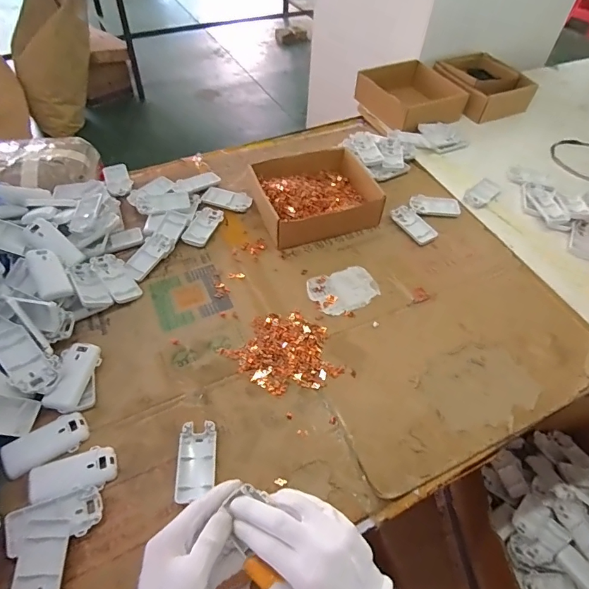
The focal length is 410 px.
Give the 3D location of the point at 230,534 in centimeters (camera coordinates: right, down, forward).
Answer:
(-5.8, 22.0, 37.8)

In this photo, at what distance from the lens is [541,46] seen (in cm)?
115.7

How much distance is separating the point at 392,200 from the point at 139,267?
18.98 inches

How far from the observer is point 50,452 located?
0.501 m

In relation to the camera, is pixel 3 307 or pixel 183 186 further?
pixel 183 186

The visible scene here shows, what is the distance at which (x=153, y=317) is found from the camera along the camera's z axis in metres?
0.638

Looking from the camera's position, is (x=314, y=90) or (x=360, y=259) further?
(x=314, y=90)

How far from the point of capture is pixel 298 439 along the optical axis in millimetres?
538

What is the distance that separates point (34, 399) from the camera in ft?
1.713

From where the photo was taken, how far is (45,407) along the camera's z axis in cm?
52.7

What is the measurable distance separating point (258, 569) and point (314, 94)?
4.989 feet

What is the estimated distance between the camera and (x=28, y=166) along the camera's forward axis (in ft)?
3.834

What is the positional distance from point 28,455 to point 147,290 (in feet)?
0.901

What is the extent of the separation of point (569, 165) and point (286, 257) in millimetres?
663

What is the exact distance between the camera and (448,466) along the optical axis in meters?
0.529

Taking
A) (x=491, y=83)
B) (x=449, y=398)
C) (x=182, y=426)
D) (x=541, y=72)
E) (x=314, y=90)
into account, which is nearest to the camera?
(x=182, y=426)

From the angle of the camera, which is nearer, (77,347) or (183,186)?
(77,347)

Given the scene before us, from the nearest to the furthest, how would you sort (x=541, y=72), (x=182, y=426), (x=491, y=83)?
(x=182, y=426) < (x=491, y=83) < (x=541, y=72)

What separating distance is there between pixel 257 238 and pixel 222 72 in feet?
6.701

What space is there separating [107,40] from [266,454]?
8.024 feet

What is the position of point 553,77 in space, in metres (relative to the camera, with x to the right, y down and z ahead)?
(0.722, -0.606, 1.154)

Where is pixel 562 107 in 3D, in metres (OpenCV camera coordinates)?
(0.685, -0.480, 1.058)

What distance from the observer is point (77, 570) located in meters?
0.442
